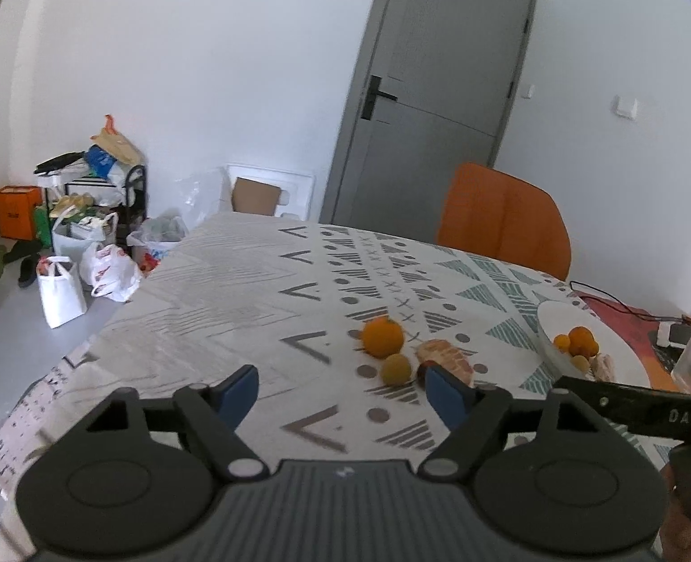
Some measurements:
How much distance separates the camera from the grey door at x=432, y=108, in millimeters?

That's 1533 millimeters.

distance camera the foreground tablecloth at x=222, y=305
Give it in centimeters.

30.5 centimeters or so.

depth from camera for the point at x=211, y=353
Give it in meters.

Maybe 0.248 meters.

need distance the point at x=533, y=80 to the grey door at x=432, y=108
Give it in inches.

Looks like 23.8 inches.

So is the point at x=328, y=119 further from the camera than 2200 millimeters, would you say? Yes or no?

no

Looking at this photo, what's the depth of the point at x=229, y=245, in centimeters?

I'd estimate 41.6 centimeters.

